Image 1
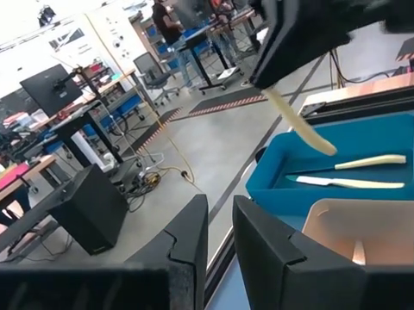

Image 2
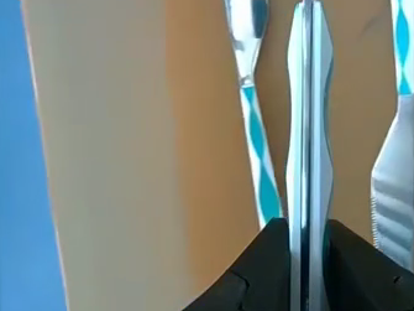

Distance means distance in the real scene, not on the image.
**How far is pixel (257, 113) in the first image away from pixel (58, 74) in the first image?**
I get 2.2 meters.

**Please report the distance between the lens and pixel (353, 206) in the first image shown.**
Roughly 0.4 meters from the viewpoint.

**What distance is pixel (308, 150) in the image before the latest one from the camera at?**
Its depth is about 0.6 meters.

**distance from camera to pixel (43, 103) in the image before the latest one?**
2.6 meters from the camera.

